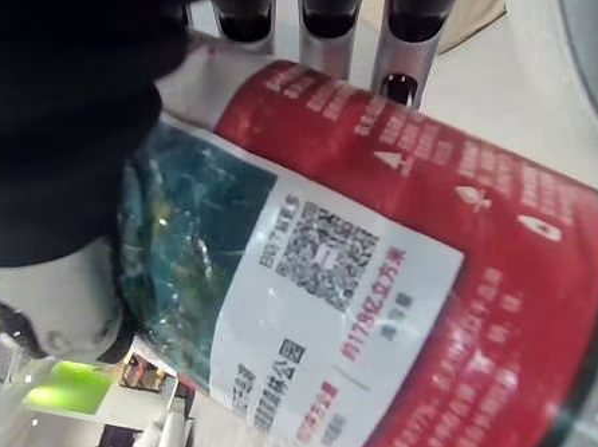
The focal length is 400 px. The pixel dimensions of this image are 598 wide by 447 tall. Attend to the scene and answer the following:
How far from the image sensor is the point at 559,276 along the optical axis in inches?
2.57

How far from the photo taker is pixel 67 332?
76mm

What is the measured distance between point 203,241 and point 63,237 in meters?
0.02

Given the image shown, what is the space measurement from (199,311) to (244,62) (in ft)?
0.16

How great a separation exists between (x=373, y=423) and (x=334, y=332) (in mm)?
16

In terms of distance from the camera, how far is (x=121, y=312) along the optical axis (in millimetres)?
79

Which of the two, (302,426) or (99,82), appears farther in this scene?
(302,426)

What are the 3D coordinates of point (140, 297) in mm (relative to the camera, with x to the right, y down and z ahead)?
(-30, 14, 76)

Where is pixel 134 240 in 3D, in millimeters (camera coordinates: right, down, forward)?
(-30, 3, 72)

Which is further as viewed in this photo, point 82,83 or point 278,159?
point 278,159

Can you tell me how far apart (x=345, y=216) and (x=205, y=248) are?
0.02 metres

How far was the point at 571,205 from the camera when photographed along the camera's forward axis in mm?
75

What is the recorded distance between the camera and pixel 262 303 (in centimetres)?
6.8

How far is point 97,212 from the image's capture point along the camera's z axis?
6.2 cm

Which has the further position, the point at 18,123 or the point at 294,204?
the point at 294,204

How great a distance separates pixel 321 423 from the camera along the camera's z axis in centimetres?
6.8

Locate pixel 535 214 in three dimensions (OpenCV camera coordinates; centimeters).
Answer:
(3.9, -0.2, 7.0)

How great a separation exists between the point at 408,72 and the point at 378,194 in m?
0.07

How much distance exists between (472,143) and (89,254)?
7.4 centimetres

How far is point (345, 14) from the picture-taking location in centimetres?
10.9

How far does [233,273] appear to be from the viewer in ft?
0.22
